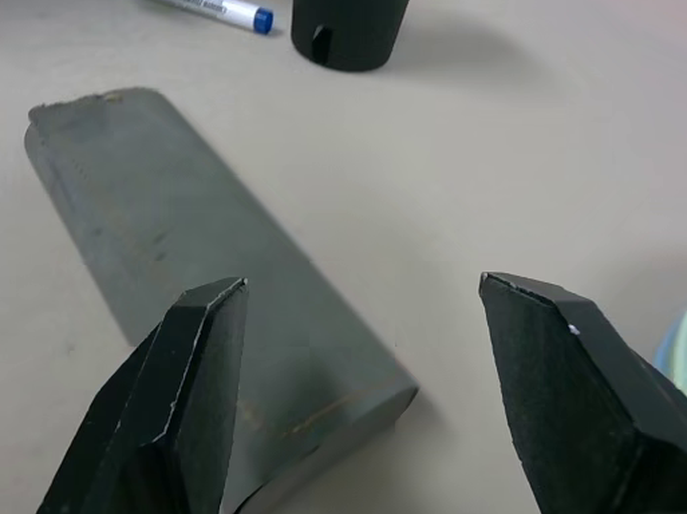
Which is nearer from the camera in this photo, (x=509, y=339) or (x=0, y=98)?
(x=509, y=339)

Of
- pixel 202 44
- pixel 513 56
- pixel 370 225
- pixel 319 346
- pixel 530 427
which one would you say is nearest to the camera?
pixel 530 427

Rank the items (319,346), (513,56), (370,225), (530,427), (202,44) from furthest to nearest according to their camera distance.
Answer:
(513,56), (202,44), (370,225), (319,346), (530,427)

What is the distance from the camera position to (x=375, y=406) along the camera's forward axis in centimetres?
12.6

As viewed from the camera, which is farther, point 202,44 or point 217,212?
point 202,44

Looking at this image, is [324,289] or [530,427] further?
[324,289]

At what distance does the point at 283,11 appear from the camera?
313mm

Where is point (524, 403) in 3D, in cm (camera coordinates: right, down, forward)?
(2.9, 2.4, 8.9)

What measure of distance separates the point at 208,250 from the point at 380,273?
6.7 centimetres

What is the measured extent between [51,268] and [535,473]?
152 millimetres

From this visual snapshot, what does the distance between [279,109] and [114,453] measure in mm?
207

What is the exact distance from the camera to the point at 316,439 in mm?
116

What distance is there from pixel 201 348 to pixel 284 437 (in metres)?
0.051

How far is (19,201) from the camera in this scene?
18.1 cm

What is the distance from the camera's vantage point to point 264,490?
0.368ft

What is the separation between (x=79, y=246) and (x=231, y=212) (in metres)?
0.049

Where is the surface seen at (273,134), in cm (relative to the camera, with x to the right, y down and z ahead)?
(-3.1, -5.4, 23.1)

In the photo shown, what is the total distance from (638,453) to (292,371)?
0.079 meters

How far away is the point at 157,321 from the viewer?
130mm

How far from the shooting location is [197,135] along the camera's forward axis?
7.29 inches

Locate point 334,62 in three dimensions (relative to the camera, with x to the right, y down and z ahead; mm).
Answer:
(-5, -102, 274)

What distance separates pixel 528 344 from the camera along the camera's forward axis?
0.088m

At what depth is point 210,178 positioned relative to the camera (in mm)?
168
